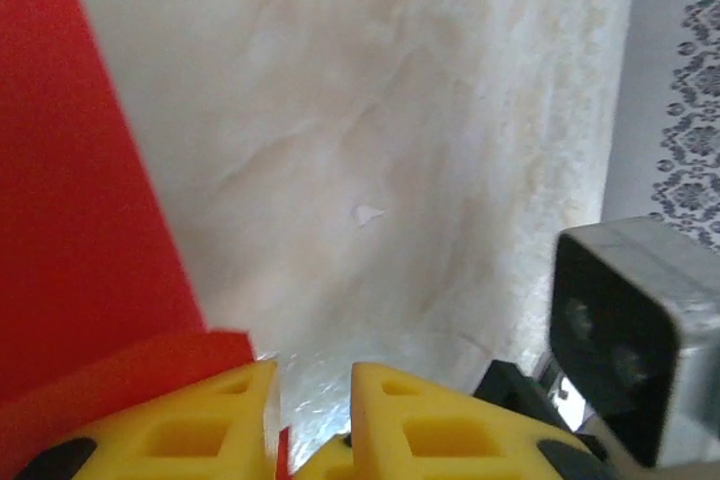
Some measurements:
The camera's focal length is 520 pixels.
Is the red paper located at (20, 209) sitting left or right of the fingertips?
Left, I think.
What's the distance to the red paper located at (20, 209) from the camera position? Round it.
3 in from the camera.
